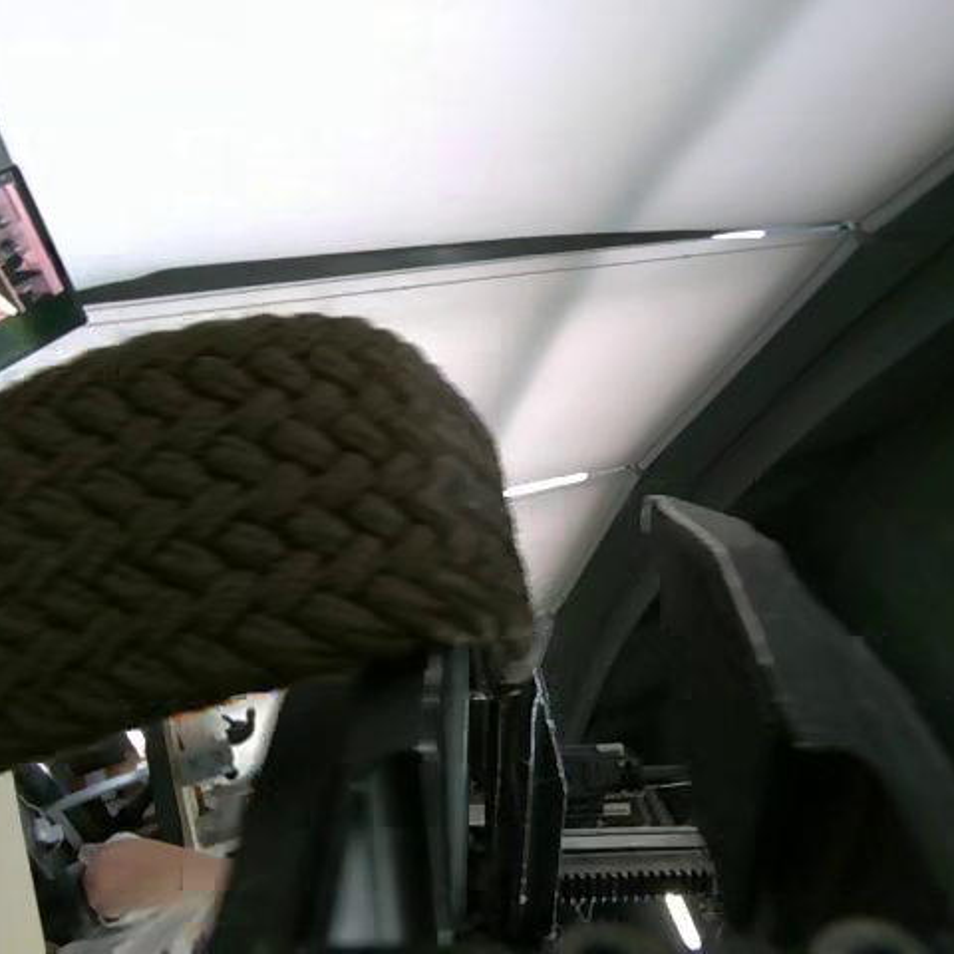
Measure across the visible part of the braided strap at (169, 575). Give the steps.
Physical size ~ 3.5 cm
Endpoints: (115, 345), (200, 707)
Apparent size = sqrt((200 - 115)**2 + (707 - 345)**2) = 372 px
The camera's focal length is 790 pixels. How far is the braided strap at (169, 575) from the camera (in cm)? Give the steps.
Depth = focal length * physical size / apparent size = 790 * 3.5 / 372 = 7.4 cm
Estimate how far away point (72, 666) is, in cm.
6.9
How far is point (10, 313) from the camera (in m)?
0.95
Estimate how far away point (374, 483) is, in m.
0.07
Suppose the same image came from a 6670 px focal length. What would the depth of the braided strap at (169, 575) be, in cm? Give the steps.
Depth = focal length * physical size / apparent size = 6670 * 3.5 / 372 = 62.8 cm
